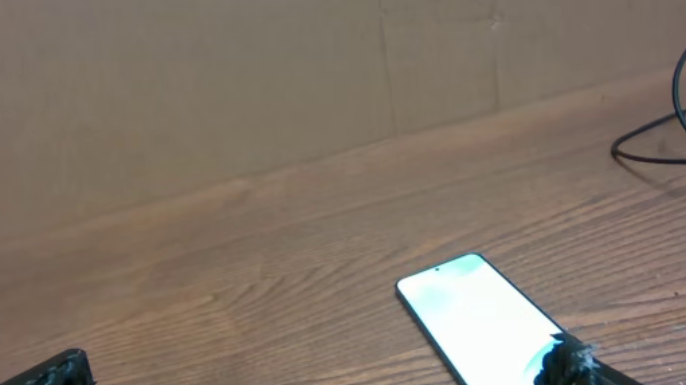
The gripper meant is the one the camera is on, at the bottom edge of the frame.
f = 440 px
[request] how far ahead of the gripper tips is the phone at x=486, y=326 along its axis
Tell me briefly.
[reply] Still 16.1 cm.
[request] How should I move, left or right, to get my gripper in line with the phone at x=486, y=326? Tell me briefly.
[reply] That's right.
